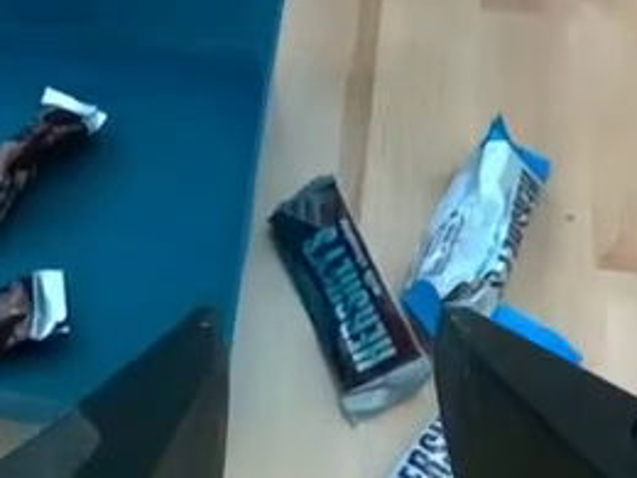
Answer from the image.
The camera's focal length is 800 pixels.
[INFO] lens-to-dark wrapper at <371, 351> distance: 10 in
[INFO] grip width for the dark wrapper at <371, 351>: 1 in
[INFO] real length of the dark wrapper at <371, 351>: 3 in
